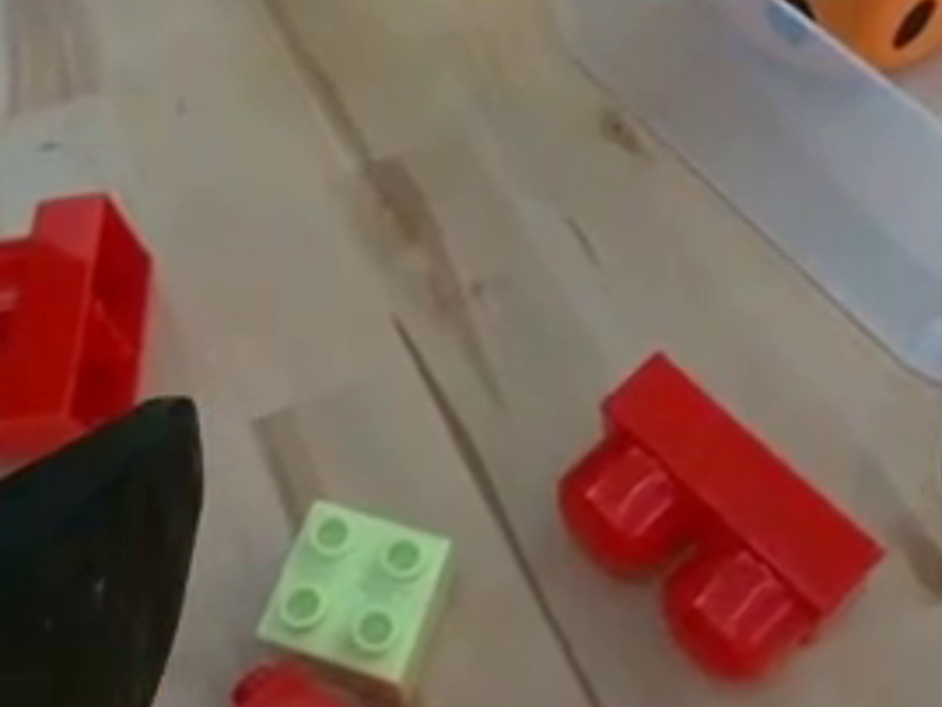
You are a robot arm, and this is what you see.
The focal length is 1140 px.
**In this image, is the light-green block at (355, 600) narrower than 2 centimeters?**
No.

